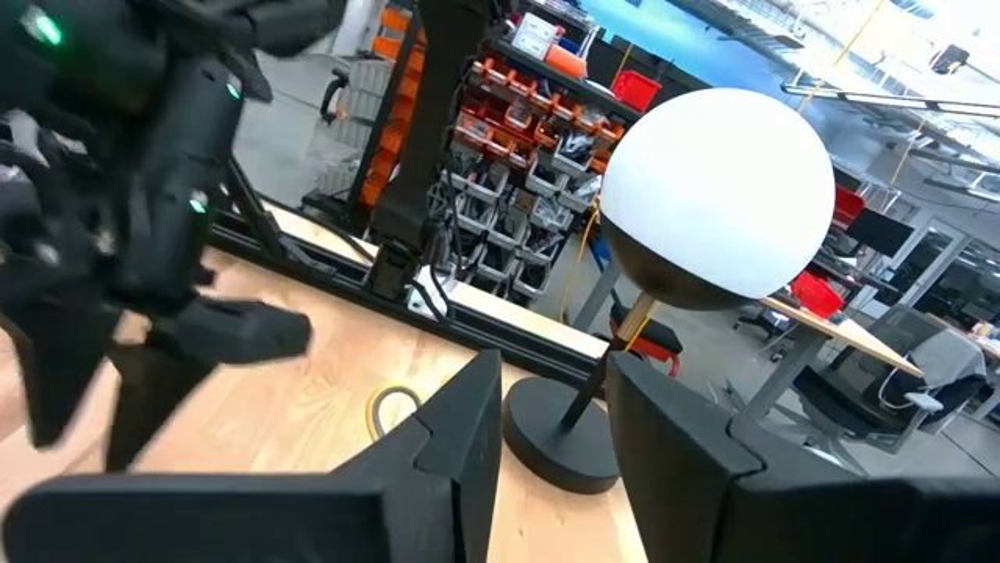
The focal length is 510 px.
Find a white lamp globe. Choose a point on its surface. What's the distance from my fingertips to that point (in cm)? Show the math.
Where the fingertips would meet: pixel (550, 370), depth ≈ 10.9 cm
White lamp globe: pixel (716, 200), depth ≈ 39.8 cm
Ahead = object depth − fingertip depth = 39.8 − 10.9 = 28.9 cm
Right of the fingertips ≈ 16.0 cm
Down from the fingertips ≈ -8.5 cm
Total distance = √(ahead² + right² + down²) = √(28.9² + 16.0² + (-8.5)²) = 34.1 cm
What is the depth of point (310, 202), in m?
2.675
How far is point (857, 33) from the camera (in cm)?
380.7
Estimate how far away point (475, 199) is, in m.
2.238
